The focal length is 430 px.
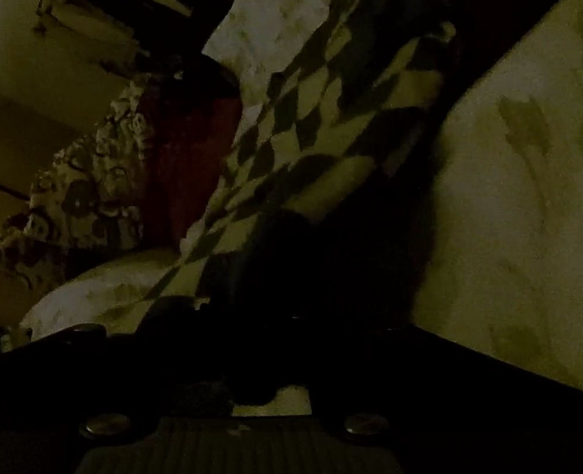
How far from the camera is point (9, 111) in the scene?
8.484 feet

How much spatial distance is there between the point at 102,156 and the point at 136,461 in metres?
0.883

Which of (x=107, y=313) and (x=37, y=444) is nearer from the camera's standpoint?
(x=37, y=444)

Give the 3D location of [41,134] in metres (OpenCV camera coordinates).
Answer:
(-1.704, -0.678, 2.621)

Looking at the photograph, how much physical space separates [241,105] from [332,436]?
83.7 centimetres

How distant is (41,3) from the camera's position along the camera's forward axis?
192.8 centimetres

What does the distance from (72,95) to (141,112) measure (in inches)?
85.94

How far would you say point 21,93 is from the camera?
2605mm

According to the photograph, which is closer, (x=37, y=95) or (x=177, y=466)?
(x=177, y=466)

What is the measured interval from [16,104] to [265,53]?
2.717 m

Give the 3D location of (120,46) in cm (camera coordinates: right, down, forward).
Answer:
(-86.2, -96.8, 198.3)

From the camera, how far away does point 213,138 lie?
811 millimetres

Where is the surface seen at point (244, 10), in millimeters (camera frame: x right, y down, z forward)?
(-107, -564, 1001)

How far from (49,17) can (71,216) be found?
1.854 meters

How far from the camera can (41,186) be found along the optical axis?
75.6cm

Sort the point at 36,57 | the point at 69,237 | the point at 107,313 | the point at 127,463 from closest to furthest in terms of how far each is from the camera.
the point at 127,463, the point at 107,313, the point at 69,237, the point at 36,57

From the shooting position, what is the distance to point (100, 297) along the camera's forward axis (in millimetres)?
631

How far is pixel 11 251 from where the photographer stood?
723 mm

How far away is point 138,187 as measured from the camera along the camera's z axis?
0.815 meters

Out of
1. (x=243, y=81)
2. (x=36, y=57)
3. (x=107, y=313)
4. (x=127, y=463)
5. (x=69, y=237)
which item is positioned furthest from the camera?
(x=36, y=57)

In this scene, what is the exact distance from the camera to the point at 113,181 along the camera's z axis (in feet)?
2.660

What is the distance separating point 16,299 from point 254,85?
1475 millimetres
